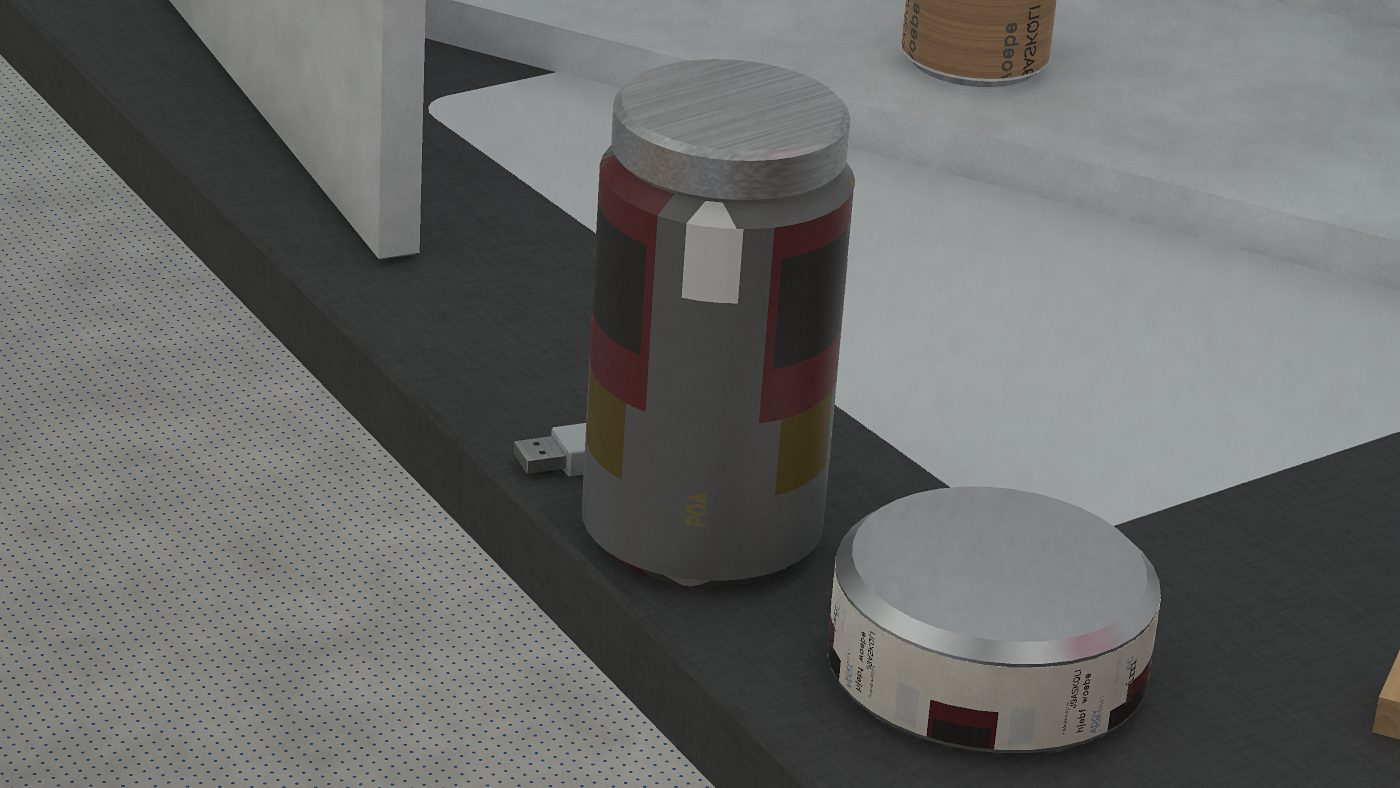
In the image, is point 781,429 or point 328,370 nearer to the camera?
point 781,429

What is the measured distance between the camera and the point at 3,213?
8.584 feet

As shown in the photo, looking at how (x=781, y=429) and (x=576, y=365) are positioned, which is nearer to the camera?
(x=781, y=429)

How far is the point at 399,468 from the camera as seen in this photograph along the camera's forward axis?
91.14 inches

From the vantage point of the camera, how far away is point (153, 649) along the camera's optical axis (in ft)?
6.901

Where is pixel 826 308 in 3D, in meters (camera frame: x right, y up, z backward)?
(0.033, 0.023, -0.907)

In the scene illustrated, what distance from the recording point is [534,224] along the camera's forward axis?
3.706 feet

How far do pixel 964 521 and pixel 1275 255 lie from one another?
27.4 cm

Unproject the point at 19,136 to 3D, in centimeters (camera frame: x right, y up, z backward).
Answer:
(-54.4, 20.6, -273.9)

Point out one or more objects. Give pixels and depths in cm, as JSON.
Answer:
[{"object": "can", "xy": [993, 621], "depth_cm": 86.6}]

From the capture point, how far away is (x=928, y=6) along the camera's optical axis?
1199 millimetres

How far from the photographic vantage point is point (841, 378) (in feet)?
3.439

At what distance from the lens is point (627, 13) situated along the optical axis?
4.093ft

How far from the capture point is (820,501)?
0.943 meters

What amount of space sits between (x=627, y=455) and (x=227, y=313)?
161.0cm

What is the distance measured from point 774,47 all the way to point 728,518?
0.346m

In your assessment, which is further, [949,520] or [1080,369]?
[1080,369]

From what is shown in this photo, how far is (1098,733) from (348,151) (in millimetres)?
354
